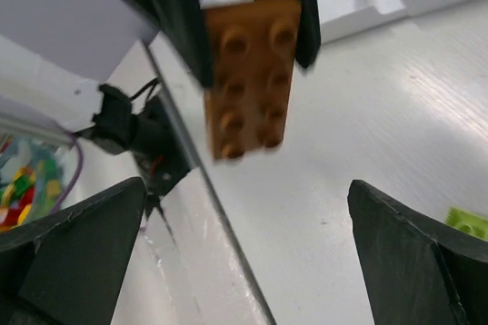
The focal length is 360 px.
how much do we shift the wrist sideways to center the fingers on the lime green studded plastic brick at (x=463, y=221)
Reply in plain English.
=> That's 16.6 cm to the right.
How far does the TCP still need to travel forward to reach the level of the lime green studded plastic brick at (x=463, y=221)? Reply in plain English.
=> Around 5.0 cm forward.
